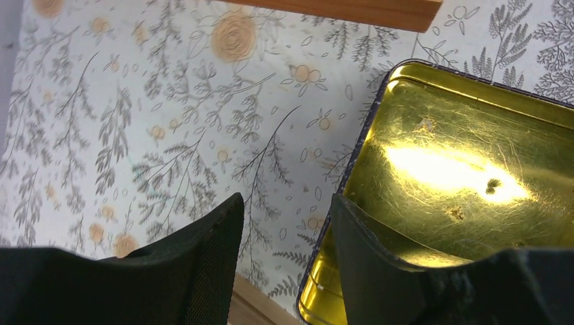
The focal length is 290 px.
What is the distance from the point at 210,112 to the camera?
0.247 m

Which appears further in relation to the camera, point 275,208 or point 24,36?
point 24,36

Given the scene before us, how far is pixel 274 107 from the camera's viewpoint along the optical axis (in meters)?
0.233

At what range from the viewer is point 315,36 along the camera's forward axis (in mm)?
220

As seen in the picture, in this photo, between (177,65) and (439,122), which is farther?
(177,65)

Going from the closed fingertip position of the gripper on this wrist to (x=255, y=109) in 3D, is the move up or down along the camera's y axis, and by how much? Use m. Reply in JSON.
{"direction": "up", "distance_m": 0.064}

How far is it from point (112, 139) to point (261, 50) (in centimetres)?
16.7

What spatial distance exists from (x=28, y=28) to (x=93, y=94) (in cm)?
10.3

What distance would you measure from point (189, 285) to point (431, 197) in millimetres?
183

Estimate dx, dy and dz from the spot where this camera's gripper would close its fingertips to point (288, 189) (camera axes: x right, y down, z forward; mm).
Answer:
(-1, 0, 86)

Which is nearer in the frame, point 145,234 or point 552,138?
point 552,138

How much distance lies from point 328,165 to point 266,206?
6.2 cm

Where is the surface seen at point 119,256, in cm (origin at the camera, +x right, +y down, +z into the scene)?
(-16.8, 9.0, 28.6)

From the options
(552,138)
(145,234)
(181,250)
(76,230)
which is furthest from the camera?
(76,230)

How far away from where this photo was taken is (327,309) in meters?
0.201

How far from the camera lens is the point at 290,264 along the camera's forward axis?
9.48 inches

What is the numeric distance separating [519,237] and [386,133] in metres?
0.111

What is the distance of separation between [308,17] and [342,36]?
30mm

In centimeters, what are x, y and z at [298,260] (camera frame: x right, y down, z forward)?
(0.7, 7.7, 23.9)

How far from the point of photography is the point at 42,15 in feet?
0.936

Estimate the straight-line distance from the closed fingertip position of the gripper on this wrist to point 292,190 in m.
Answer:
0.086

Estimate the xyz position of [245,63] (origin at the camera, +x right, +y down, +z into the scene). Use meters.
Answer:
(-0.036, -0.083, 0.236)

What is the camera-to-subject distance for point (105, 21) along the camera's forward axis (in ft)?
0.876

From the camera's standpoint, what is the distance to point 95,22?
10.63 inches

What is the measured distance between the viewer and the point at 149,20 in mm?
255

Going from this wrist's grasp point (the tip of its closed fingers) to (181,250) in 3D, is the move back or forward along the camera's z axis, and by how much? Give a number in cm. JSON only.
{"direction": "back", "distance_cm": 7.3}

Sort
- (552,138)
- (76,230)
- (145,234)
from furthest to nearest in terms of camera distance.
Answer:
1. (76,230)
2. (145,234)
3. (552,138)
